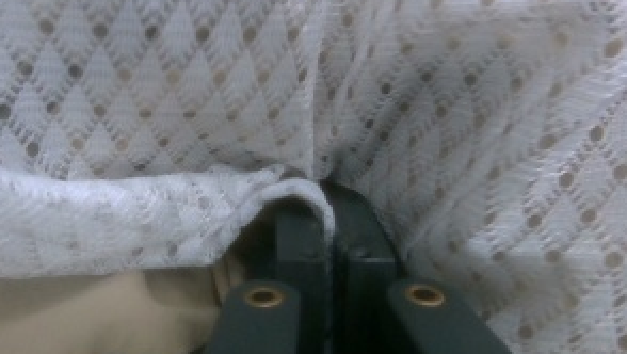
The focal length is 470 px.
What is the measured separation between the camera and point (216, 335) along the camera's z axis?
60mm

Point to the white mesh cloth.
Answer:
(139,71)

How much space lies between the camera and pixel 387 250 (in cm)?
8.2

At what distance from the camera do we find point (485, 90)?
8.5 centimetres

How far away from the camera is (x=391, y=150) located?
9.9cm

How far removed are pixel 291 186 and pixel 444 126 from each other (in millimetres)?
32

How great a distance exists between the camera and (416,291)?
73 millimetres

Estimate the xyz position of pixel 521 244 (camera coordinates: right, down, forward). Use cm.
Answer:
(3.6, 1.2, 8.5)

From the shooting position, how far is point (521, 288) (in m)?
0.087

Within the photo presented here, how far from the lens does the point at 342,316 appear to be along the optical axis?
80mm

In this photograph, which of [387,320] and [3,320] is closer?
[387,320]

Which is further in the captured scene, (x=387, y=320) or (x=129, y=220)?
(x=129, y=220)

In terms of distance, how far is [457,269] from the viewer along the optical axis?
9.1 centimetres

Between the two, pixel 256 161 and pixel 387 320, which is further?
pixel 256 161

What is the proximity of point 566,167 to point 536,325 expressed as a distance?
1.17 inches

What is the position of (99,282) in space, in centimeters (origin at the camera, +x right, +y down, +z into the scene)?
(-5.4, 2.6, 11.1)
